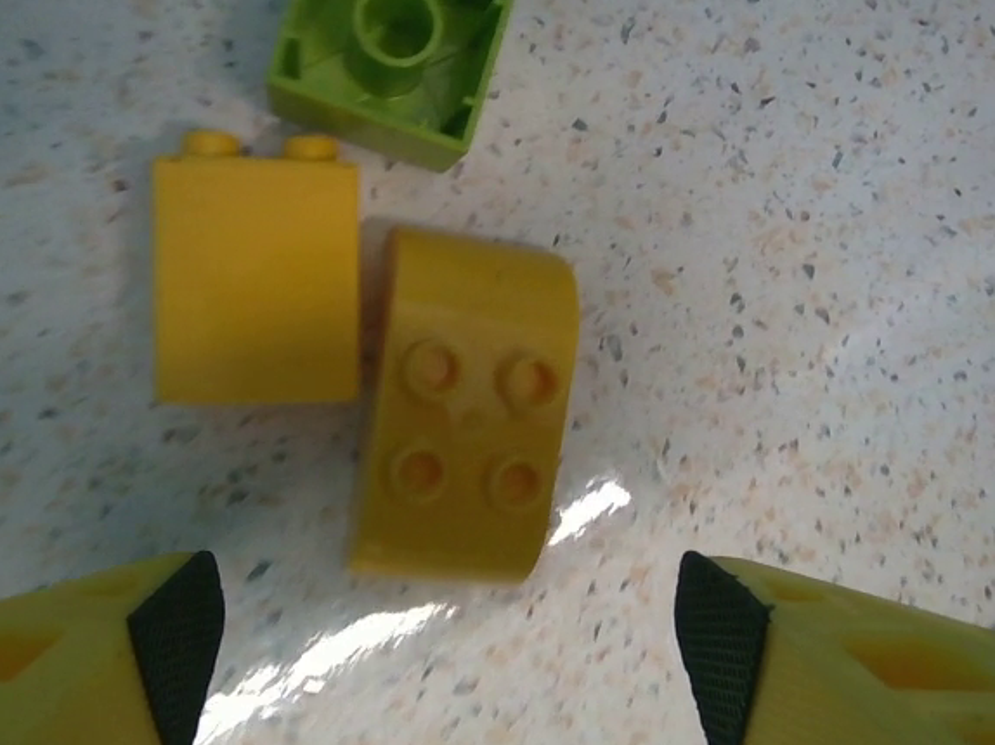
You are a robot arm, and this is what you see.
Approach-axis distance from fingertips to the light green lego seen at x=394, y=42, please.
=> 2.1 inches
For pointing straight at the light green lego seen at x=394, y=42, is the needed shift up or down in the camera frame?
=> up
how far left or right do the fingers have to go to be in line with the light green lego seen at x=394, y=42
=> left by 0.4 inches
